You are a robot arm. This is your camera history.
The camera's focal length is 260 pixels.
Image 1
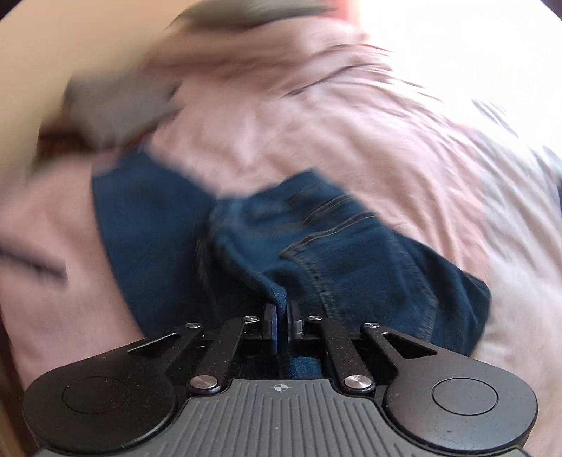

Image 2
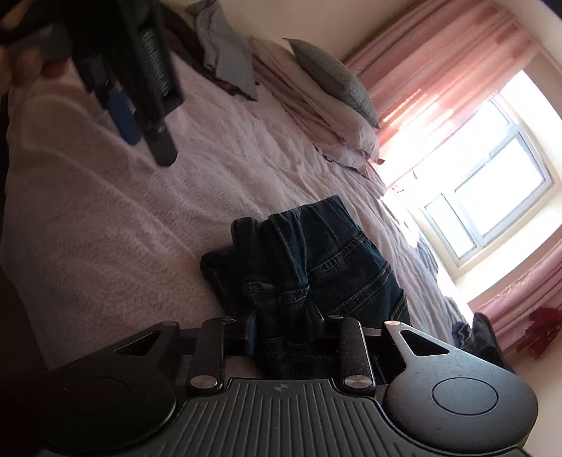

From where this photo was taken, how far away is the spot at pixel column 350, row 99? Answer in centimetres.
82.9 centimetres

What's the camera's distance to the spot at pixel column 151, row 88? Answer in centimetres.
12.4 centimetres

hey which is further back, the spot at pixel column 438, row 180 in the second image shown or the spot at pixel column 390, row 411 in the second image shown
The spot at pixel column 438, row 180 in the second image shown

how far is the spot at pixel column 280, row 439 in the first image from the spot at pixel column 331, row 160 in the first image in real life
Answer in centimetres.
42.2 centimetres

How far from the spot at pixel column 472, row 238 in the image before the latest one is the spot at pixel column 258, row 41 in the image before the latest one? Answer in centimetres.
66.1 centimetres

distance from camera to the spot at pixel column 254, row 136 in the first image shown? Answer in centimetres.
49.2 centimetres

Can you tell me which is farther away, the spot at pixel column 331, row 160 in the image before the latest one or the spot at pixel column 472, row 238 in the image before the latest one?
The spot at pixel column 331, row 160 in the image before the latest one

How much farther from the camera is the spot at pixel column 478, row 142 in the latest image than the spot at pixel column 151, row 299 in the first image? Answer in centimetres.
162.0 centimetres

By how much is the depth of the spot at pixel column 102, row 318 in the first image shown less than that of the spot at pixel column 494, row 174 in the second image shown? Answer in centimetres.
165.0 centimetres

